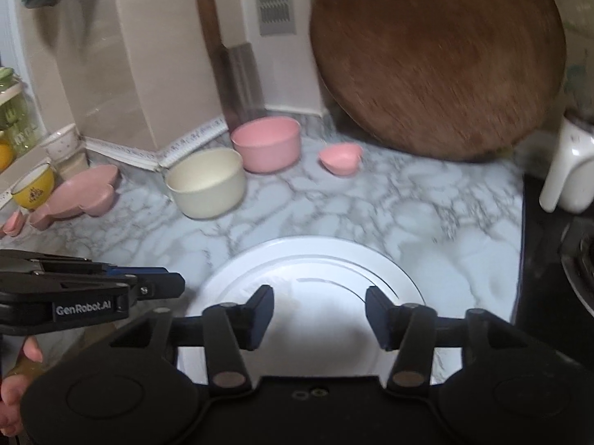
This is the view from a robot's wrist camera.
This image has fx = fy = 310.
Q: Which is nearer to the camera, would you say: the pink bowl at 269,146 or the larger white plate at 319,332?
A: larger white plate
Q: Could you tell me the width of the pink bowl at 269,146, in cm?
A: 9.6
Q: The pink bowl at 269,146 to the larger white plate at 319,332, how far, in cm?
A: 28.4
